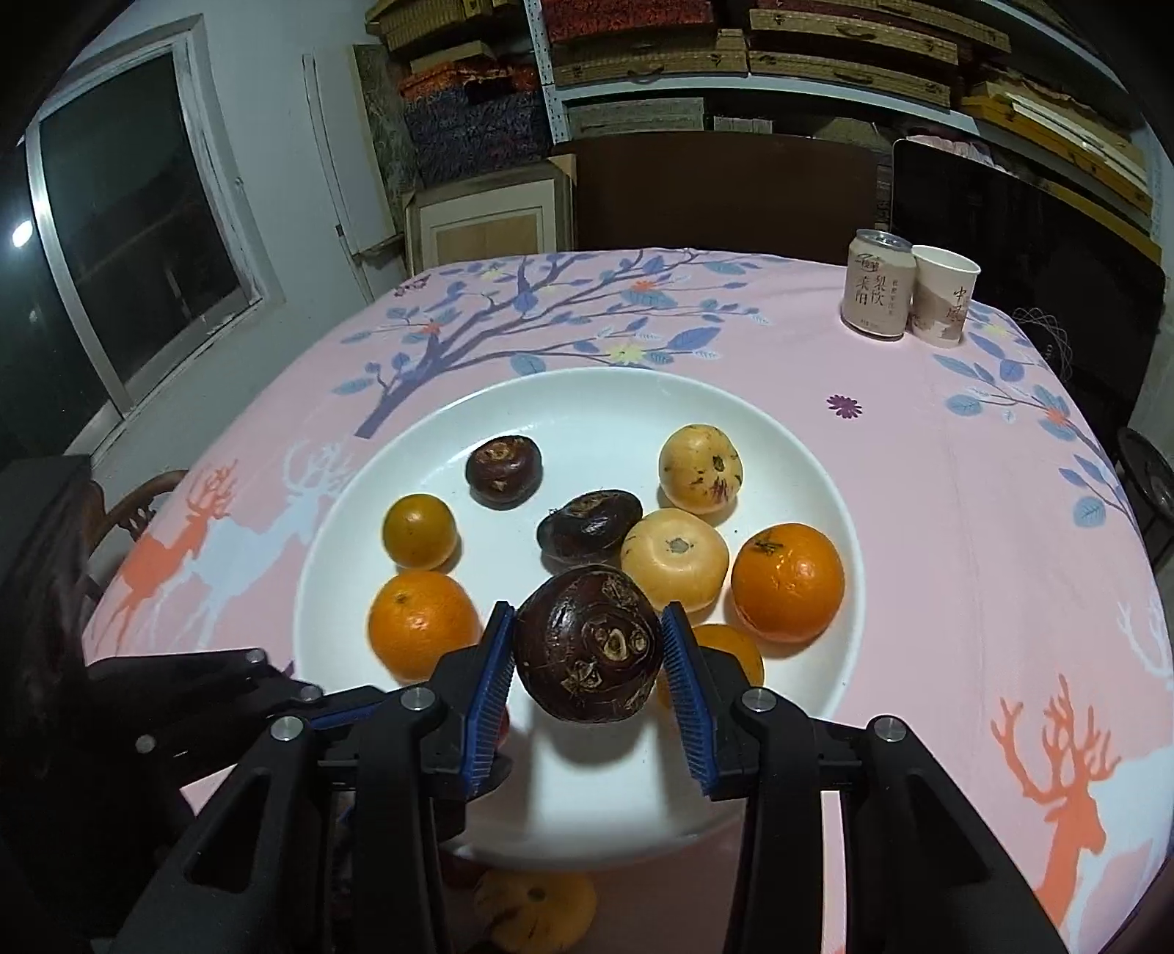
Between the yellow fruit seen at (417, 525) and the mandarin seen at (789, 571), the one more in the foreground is the mandarin.
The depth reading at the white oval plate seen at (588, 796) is 13.8 centimeters.
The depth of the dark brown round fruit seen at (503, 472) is 23.1 centimeters.
